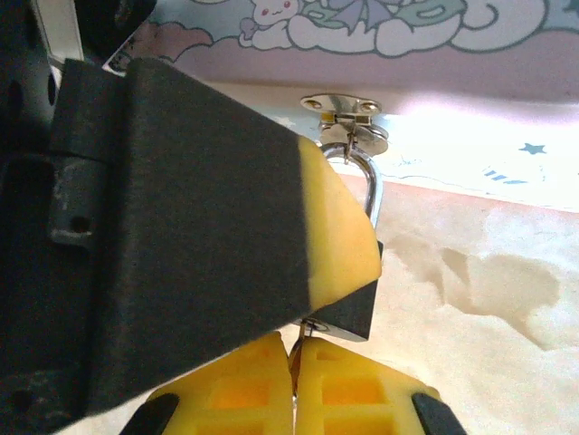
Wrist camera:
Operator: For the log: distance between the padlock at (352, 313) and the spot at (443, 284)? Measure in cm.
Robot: 6.2 cm
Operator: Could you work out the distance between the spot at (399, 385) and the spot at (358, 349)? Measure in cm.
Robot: 7.8 cm
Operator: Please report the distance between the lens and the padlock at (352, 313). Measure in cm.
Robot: 9.2 cm
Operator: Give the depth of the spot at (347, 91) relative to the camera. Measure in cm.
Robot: 9.6 cm
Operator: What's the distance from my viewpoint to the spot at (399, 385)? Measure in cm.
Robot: 6.6 cm
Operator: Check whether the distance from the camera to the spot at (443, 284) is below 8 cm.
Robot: no
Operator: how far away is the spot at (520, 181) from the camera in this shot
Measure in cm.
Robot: 11.8 cm
